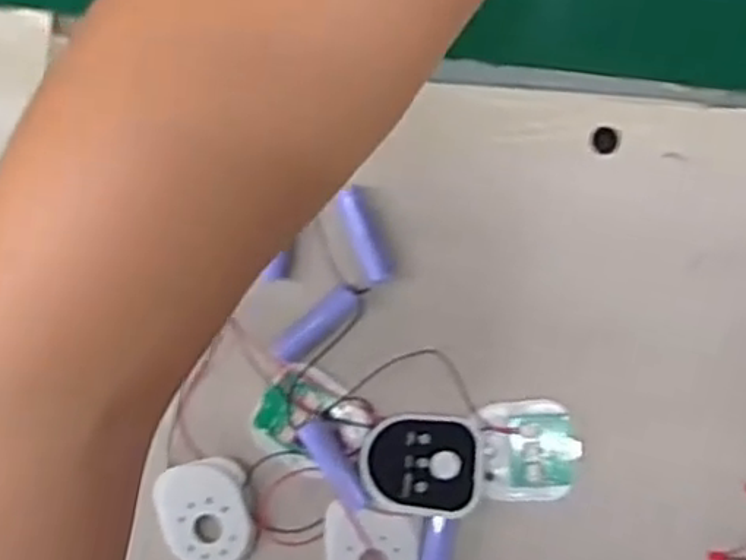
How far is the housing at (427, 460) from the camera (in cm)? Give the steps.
Endpoints: (357, 466), (481, 466)
Real span ≈ 6.0 cm
Apparent span = 481 − 357 = 124 px
Focal length ≈ 880 px
Distance = focal length × real span / apparent span = 880 × 6.0 / 124 = 42.6 cm
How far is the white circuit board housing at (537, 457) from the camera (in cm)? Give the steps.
Endpoints: (483, 450), (583, 450)
Real span ≈ 4.9 cm
Apparent span = 583 − 483 = 100 px
Distance = focal length × real span / apparent span = 880 × 4.9 / 100 = 43.1 cm
